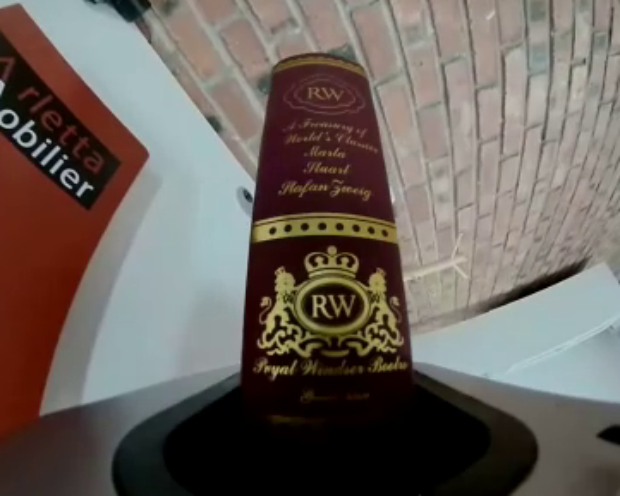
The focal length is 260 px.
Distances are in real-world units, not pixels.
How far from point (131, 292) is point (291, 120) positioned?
7.33 inches

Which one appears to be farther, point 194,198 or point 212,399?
point 194,198

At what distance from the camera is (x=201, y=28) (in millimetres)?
284

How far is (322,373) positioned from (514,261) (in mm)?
1069

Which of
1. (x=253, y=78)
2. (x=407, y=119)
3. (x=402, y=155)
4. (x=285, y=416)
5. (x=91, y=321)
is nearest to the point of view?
(x=285, y=416)

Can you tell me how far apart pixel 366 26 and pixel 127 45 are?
1.058 ft

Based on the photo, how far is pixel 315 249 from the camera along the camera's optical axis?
85 mm

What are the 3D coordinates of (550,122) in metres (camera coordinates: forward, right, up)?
(0.401, 0.520, 0.272)

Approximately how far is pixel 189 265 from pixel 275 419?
0.23 metres

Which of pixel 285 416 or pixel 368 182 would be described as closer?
pixel 285 416

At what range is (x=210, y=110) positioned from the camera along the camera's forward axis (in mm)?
381

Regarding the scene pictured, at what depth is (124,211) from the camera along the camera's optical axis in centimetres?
20.5

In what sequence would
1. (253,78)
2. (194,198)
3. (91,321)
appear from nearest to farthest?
1. (91,321)
2. (194,198)
3. (253,78)

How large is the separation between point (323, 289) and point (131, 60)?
0.37 m

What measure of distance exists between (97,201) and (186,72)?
11.86 inches

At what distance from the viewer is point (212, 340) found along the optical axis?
25.6 cm

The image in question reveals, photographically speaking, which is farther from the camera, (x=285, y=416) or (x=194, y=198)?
(x=194, y=198)

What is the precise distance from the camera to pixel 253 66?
0.33 metres

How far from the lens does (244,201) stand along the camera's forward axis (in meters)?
0.42

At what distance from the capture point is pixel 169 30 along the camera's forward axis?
277 mm

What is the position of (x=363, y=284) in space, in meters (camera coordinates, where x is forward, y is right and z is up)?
(0.084, 0.017, -0.012)

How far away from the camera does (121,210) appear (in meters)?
0.20

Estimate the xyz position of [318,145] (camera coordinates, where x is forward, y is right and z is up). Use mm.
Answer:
(96, 3, 40)
